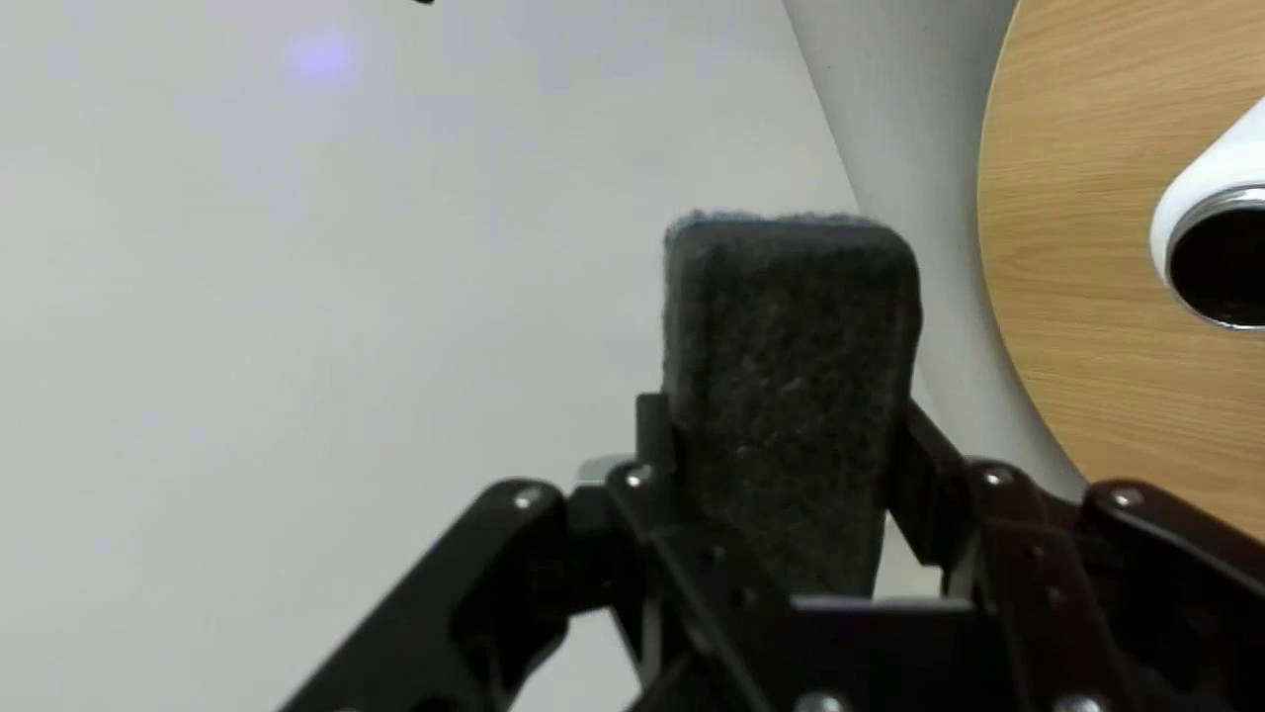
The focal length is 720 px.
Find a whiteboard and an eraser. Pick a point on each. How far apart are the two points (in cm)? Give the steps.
Whiteboard: pixel (296, 325), depth ~ 38.1 cm
Eraser: pixel (791, 346), depth ~ 14.1 cm
Difference across the image ~ 21.0 cm
Depth difference = 38.1 - 14.1 = 24.0 cm
Total distance = sqrt(difference across the image**2 + depth difference**2) = sqrt(21.0**2 + 24.0**2) = 31.9 cm
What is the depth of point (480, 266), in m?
0.416
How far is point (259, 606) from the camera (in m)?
0.371
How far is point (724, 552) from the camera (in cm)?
9.7
